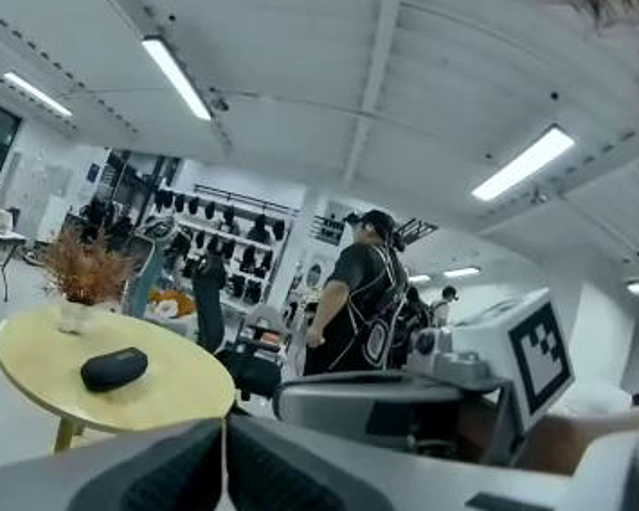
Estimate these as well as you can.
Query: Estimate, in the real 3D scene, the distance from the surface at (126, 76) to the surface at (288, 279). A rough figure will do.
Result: Just about 11 ft.
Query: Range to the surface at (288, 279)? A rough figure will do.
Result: The depth is 12 ft.
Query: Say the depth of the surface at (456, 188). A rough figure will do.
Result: The camera is 12 ft from the surface at (456, 188).
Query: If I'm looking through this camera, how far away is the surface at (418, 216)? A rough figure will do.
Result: Roughly 13 ft.
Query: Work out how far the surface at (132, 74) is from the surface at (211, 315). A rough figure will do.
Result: It's about 11 ft.
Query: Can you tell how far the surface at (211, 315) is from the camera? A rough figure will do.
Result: About 5 ft.
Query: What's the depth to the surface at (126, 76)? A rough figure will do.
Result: About 8 ft from the camera.
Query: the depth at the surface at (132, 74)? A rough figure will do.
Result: Close to 8 ft.
